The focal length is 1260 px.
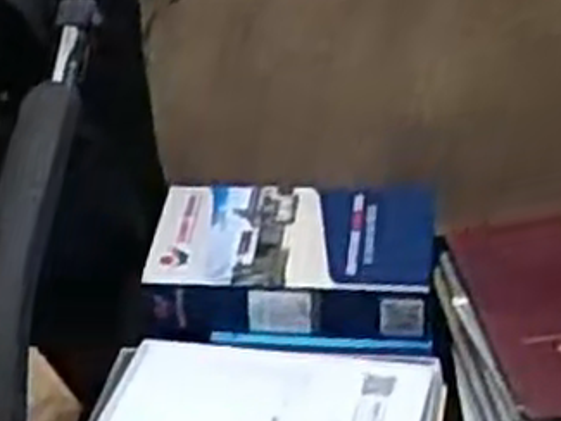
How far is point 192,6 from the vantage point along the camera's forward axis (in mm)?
2489

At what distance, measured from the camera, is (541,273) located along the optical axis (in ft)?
2.787

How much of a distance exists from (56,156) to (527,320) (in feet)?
1.167

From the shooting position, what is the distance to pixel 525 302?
0.823 metres

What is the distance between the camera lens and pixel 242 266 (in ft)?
2.979

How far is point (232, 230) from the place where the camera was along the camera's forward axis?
946mm

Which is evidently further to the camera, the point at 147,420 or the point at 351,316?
the point at 351,316

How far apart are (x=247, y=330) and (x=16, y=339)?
0.172 meters

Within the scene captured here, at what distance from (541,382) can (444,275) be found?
0.145 meters

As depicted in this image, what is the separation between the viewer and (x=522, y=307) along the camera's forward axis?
0.820 m

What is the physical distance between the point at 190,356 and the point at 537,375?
0.714ft

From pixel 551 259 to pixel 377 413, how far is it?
187mm

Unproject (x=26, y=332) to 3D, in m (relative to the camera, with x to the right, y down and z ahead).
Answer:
(-0.187, 0.090, 0.918)

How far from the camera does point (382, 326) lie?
2.940 feet

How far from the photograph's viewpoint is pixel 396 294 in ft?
2.909

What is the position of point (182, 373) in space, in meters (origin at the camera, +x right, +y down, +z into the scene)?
(-0.063, 0.105, 0.810)

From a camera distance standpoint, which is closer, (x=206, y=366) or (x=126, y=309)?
(x=206, y=366)

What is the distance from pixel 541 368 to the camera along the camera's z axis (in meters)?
0.782

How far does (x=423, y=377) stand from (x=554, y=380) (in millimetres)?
77

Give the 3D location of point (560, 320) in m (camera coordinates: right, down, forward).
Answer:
(0.174, 0.069, 0.813)

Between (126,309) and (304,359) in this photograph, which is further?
(126,309)
